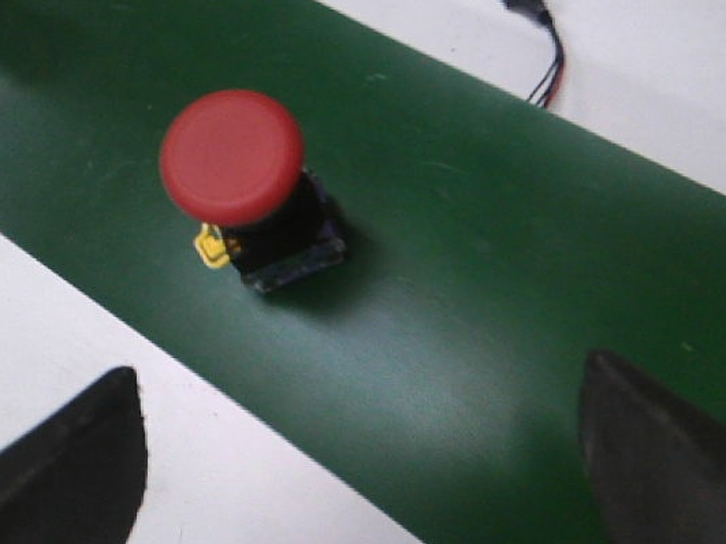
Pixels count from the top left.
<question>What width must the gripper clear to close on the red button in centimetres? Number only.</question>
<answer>3.8</answer>
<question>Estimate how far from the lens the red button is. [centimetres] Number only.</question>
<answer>17.6</answer>
